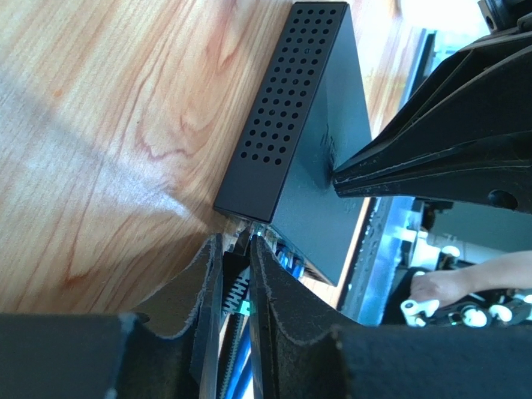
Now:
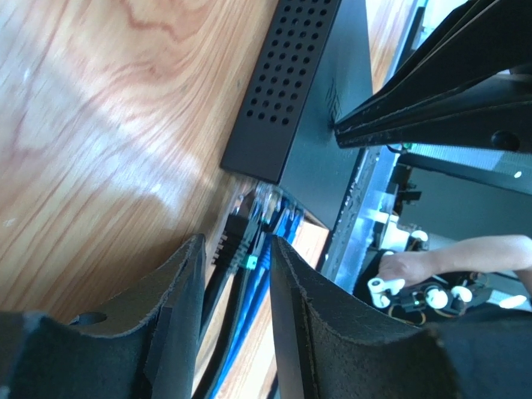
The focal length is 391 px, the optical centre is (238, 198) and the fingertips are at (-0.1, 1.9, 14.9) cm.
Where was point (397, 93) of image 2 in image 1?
[393, 148]
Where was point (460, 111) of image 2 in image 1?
[456, 169]
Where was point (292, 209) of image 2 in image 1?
[291, 257]
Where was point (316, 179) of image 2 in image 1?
[316, 230]
